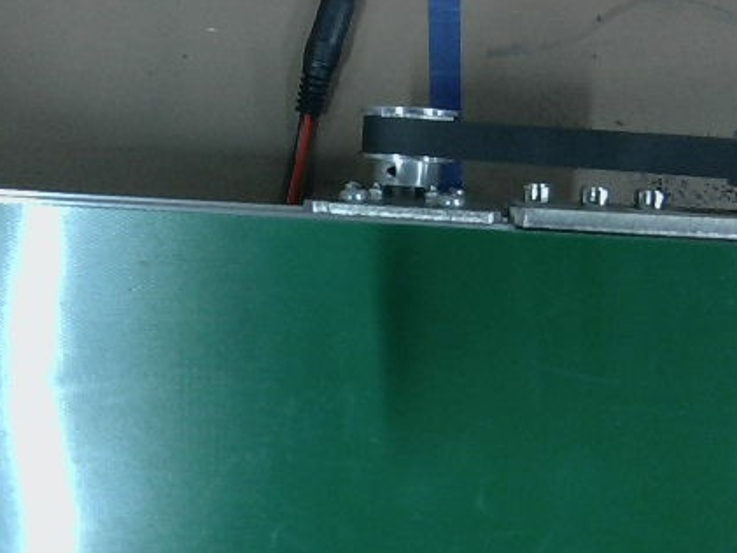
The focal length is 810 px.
Guess how far the spot at (547, 343) is from the lens.
(1) 38.6 cm
(2) 20.4 cm
2
What's farther from the viewpoint: the spot at (519, 86) or the spot at (545, 506)?
(1) the spot at (519, 86)
(2) the spot at (545, 506)
1
Who's farther from the camera here, the spot at (666, 69) or the spot at (200, 352)?
(1) the spot at (666, 69)
(2) the spot at (200, 352)
1
In this picture, how far from the camera is the spot at (531, 529)?
(1) 21.2 cm
(2) 41.5 cm
1
Report the depth value at the spot at (217, 541).
(1) 11.5 cm
(2) 21.4 cm
2
